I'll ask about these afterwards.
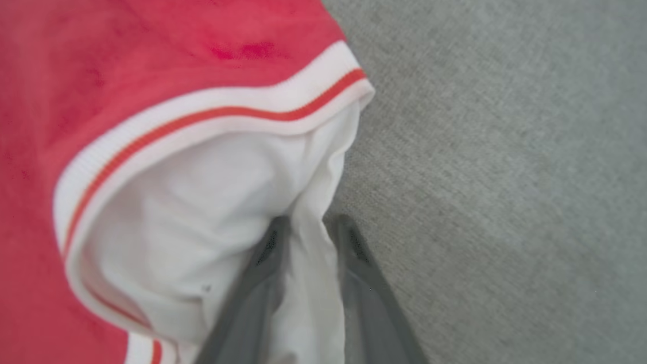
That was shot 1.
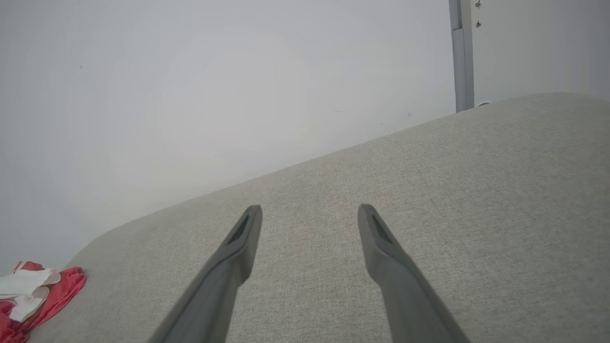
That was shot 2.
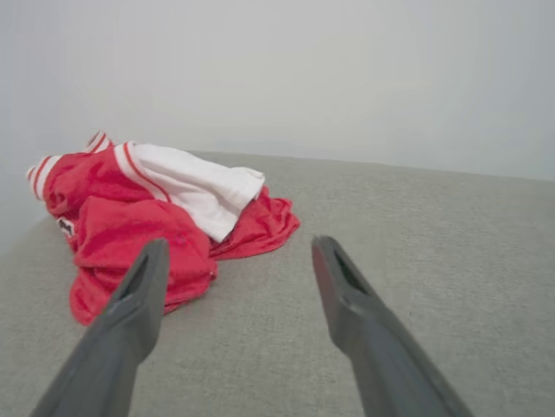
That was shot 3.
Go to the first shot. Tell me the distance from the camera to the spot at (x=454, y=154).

Approximately 11.1 centimeters.

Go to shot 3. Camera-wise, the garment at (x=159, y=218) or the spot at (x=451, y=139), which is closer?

The garment at (x=159, y=218) is the nearer one.

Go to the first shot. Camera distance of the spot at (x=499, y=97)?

Maybe 11.6 centimeters.

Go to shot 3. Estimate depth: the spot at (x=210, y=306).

I'd say 27.7 centimeters.

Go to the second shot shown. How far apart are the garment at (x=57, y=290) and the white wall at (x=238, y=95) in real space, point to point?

My estimate is 49.5 centimeters.

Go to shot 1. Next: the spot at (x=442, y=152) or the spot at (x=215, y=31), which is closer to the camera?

The spot at (x=215, y=31) is nearer.

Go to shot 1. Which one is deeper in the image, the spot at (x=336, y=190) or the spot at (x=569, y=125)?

The spot at (x=569, y=125) is deeper.

